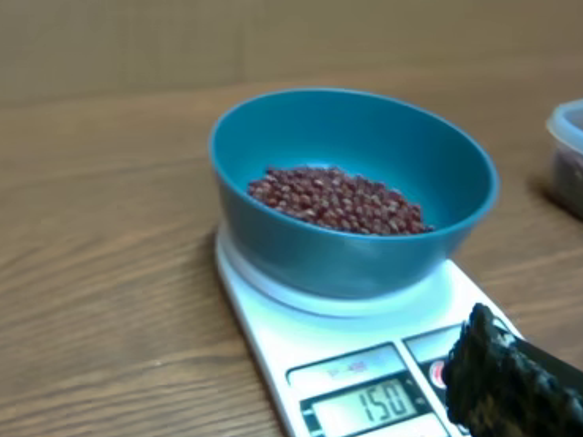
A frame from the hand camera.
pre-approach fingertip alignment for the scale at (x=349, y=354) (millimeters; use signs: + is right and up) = [+72, -146]
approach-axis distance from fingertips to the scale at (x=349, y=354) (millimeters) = 138
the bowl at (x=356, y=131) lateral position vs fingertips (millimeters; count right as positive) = +101
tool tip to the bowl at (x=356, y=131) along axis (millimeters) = 286
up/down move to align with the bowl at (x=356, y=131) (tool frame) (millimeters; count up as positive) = -74
